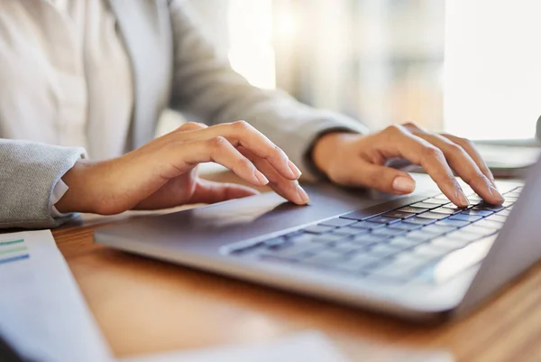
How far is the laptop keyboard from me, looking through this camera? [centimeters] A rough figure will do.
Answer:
63 cm, roughly.
